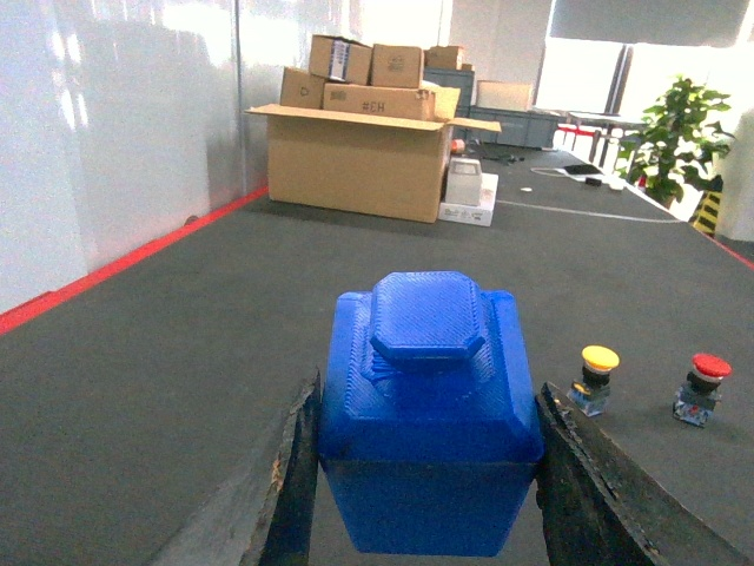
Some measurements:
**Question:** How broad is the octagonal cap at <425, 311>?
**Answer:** About 0.020 meters

